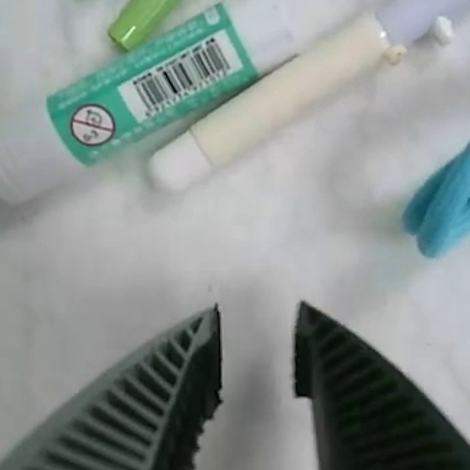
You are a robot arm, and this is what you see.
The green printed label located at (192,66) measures 0.018 metres across.
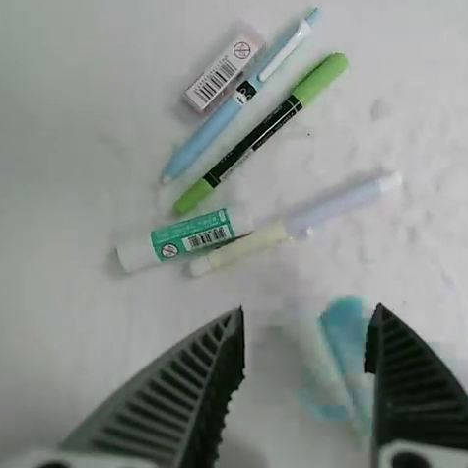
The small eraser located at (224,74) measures 0.020 metres across.
